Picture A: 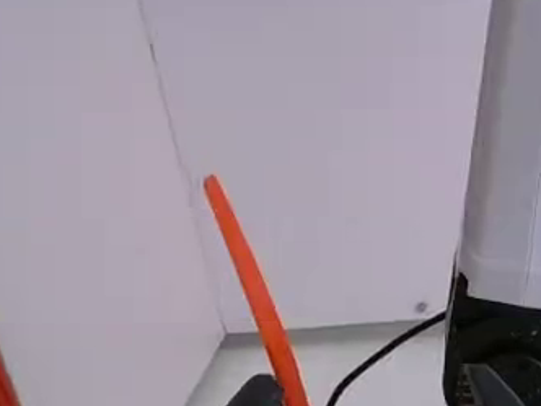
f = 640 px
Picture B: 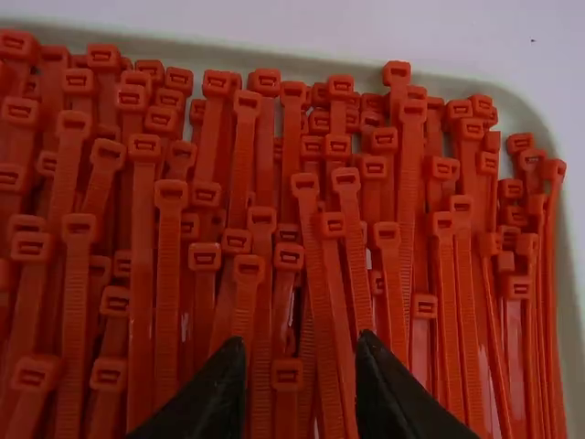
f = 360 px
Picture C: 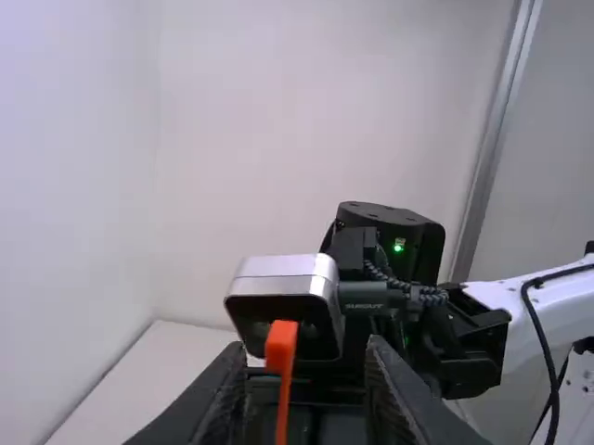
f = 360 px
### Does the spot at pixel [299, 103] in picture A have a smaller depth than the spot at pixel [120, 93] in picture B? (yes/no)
no

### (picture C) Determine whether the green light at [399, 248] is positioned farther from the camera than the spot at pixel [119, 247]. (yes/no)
no

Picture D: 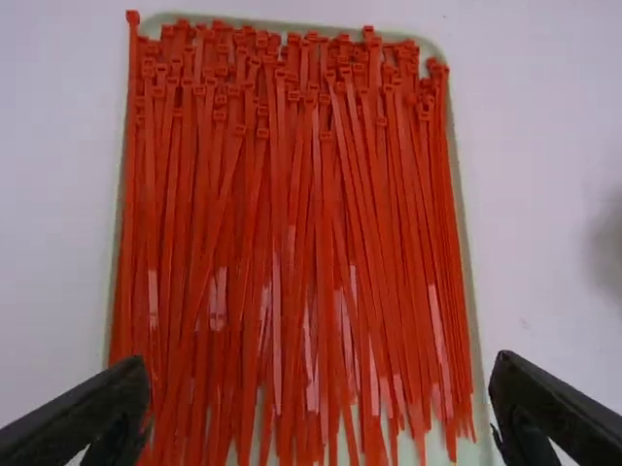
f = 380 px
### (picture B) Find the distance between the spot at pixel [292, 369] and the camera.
10.3 cm

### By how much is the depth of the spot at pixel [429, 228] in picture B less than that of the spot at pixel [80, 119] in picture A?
56.5 cm

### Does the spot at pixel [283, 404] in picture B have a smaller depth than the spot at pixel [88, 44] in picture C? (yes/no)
yes

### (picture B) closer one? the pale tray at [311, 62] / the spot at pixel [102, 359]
the spot at pixel [102, 359]

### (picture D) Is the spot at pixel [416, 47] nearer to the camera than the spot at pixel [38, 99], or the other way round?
the spot at pixel [38, 99]

